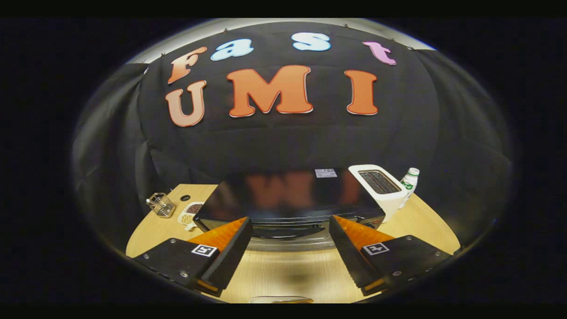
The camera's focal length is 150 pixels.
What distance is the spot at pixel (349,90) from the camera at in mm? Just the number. 504
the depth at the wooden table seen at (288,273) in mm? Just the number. 262
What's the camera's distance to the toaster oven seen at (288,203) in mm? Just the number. 279
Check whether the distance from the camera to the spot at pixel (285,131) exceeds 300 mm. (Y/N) Y
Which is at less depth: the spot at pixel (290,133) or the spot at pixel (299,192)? spot at pixel (299,192)
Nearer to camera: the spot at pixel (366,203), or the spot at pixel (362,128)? spot at pixel (366,203)
